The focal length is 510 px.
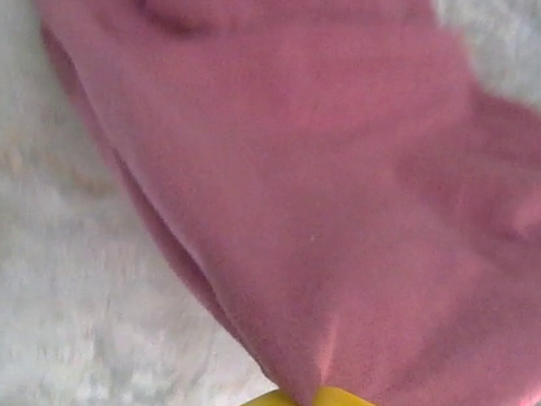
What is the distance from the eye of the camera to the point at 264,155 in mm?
232

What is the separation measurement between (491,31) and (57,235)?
0.290 metres

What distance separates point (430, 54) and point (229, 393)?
0.212m

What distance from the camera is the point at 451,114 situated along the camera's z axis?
0.287m

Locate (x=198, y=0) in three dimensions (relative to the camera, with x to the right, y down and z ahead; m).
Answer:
(-0.031, -0.089, 0.229)

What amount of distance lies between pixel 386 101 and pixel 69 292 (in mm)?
181

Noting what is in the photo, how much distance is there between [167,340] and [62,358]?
41 mm

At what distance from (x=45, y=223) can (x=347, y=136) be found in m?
0.144

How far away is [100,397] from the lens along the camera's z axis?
0.660ft

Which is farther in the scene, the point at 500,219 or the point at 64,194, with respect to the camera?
the point at 500,219

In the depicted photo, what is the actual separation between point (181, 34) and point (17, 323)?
137 mm

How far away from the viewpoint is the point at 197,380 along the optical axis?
0.218 m

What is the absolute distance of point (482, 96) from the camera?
0.303 m

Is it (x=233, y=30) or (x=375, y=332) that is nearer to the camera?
(x=375, y=332)

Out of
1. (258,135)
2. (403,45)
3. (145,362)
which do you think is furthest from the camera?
(403,45)

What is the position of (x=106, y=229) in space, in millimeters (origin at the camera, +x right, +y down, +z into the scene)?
(-67, 11, 211)

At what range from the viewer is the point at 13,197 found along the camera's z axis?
0.650 ft

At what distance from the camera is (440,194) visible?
258 mm

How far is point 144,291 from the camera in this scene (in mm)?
214

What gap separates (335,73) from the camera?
25.7cm

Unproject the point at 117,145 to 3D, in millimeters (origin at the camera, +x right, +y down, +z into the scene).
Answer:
(-56, -21, 192)

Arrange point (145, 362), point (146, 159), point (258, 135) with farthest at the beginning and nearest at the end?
point (258, 135) > point (145, 362) > point (146, 159)

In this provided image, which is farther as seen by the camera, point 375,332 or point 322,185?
point 322,185
